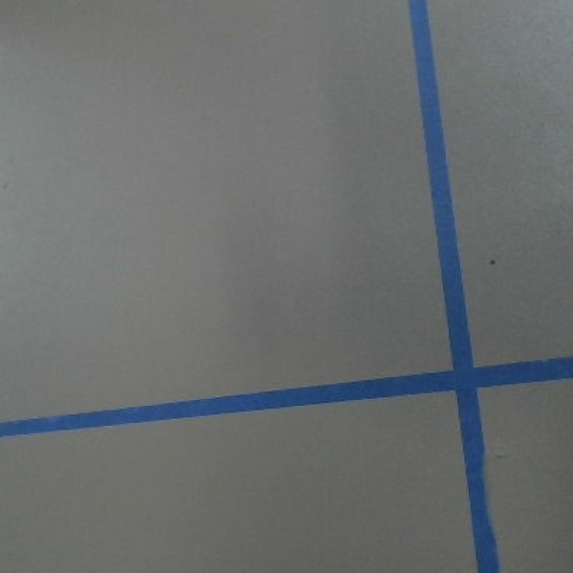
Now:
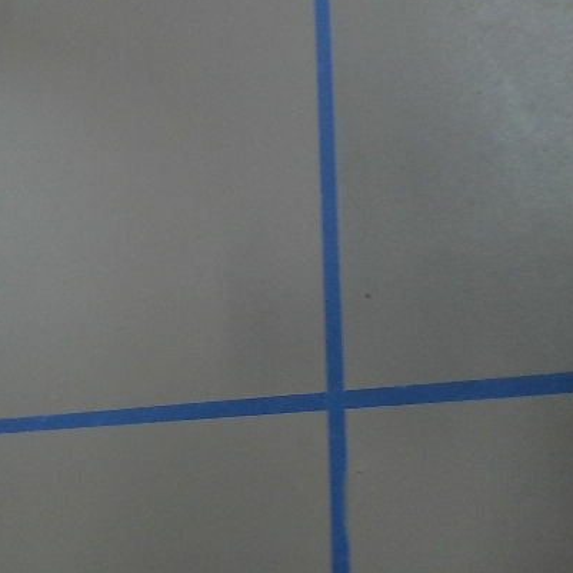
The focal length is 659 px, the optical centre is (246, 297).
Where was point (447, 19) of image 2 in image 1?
out of view
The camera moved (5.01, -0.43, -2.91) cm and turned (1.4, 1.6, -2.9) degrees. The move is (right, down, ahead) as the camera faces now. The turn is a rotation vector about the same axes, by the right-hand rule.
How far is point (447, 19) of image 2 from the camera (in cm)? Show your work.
In image 1: out of view, so can't triangulate
Depth by eye ≈ 39.6 cm
